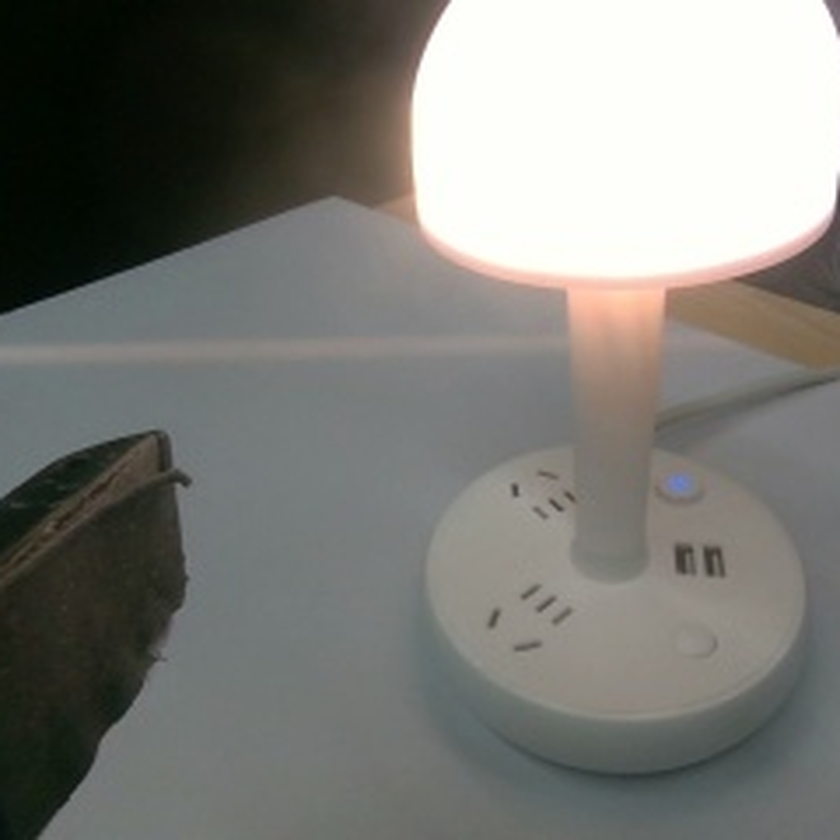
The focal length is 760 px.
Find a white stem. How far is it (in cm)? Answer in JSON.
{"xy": [614, 313], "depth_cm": 17.3}
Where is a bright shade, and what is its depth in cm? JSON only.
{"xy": [628, 120], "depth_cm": 13.3}
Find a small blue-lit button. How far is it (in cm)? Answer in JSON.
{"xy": [680, 488], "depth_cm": 25.6}
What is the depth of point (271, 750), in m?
0.222
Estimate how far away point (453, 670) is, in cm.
21.8
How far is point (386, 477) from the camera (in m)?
0.321
